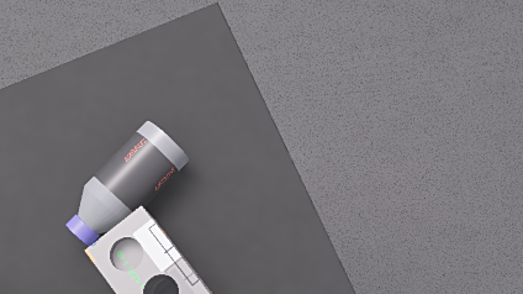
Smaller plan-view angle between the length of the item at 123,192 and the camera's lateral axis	49°
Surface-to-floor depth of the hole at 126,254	0.5 inches
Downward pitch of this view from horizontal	75°
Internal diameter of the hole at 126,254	1.1 inches
